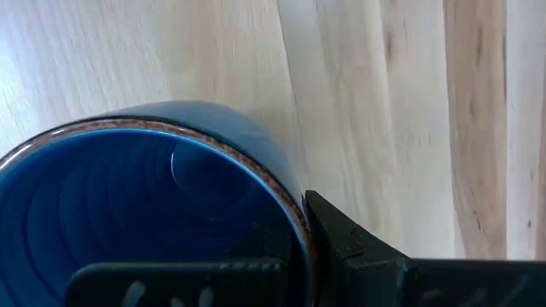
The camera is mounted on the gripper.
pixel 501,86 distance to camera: 0.21 m
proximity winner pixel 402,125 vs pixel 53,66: pixel 53,66
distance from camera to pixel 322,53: 0.20 m
